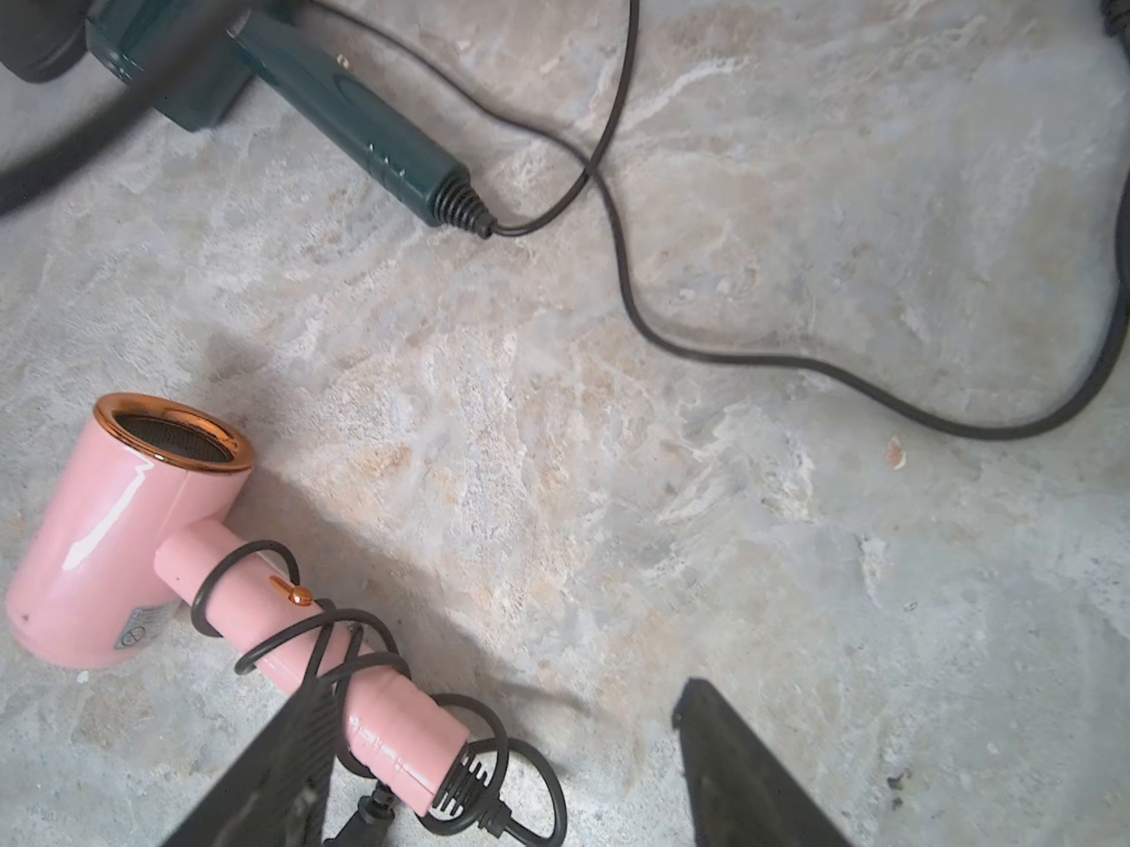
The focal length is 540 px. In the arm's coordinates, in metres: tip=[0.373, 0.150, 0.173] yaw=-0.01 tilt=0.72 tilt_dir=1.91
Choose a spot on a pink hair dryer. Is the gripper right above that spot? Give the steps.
Pink hair dryer: pixel (134, 545)
Spot straight below the gripper: (607, 592)
Offset right in the picture: about -0.210 m
Offset up in the picture: about 0.018 m
Picture right, in the arm's axes = (cos(yaw), sin(yaw)) = (cos(-0.01), sin(-0.01)) = (1.000, -0.010)
Picture up, in the arm's axes = (-sin(yaw), cos(yaw)) = (0.010, 1.000)
Move = offset right * picture right + offset up * picture up = -0.210 * (1.000, -0.010) + 0.018 * (0.010, 1.000) = (-0.210, 0.020) m
Target = tip + move = (0.373, 0.150) + (-0.210, 0.020) = (0.163, 0.170) m
Distance to move = sqrt((-0.210)^2 + 0.020^2) = 0.211 m
Lined up (within 0.02 m)? 0.211 >= 0.02, so no
